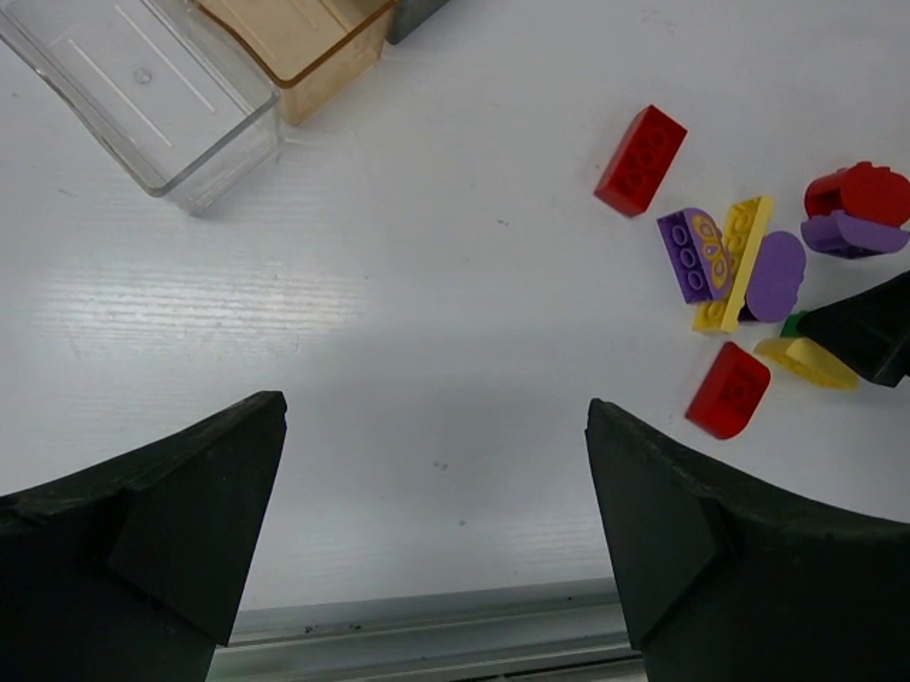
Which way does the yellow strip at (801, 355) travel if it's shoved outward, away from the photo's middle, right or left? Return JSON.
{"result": "right"}
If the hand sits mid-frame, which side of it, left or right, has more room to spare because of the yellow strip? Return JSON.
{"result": "left"}
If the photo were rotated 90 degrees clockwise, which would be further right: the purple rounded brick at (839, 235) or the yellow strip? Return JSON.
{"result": "the purple rounded brick"}
